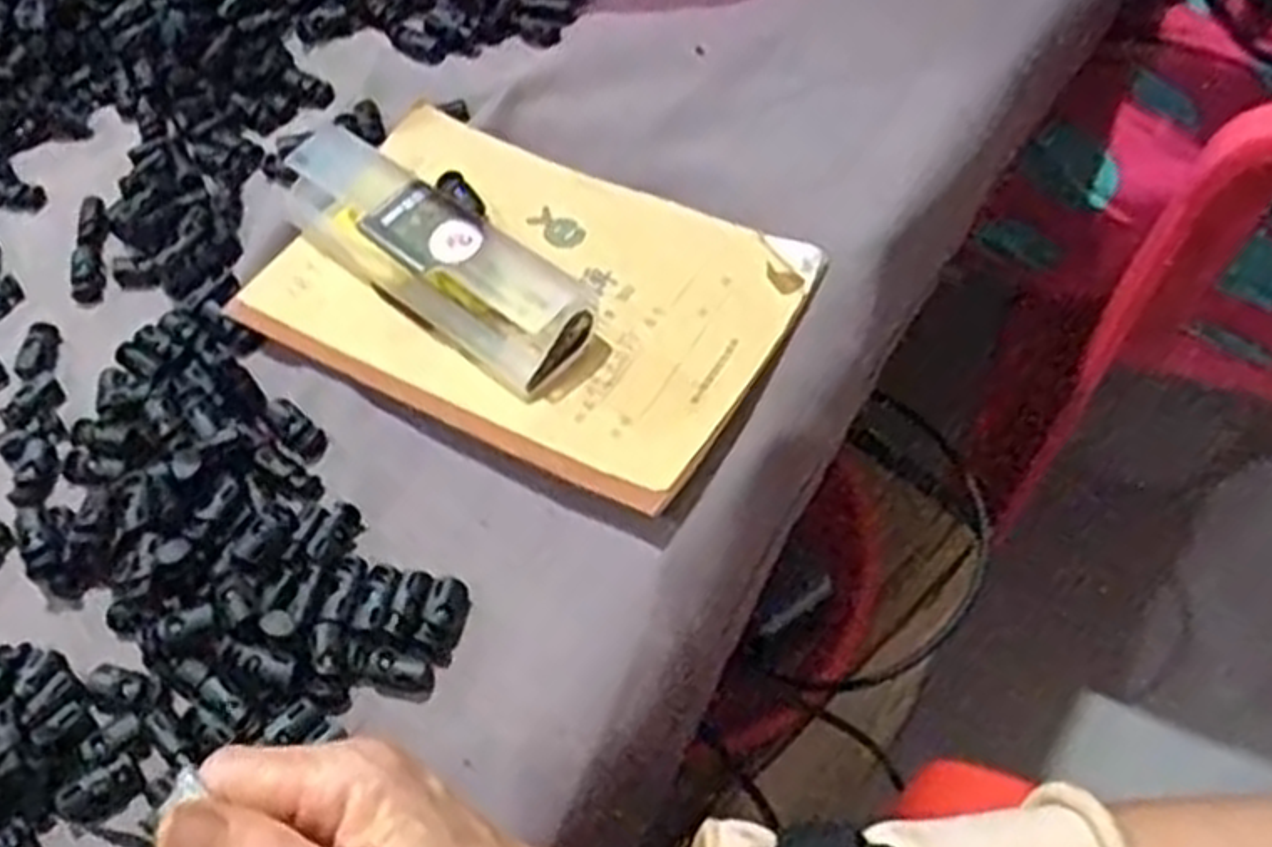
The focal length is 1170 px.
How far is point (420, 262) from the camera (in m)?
0.47
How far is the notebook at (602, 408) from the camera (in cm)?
48.8
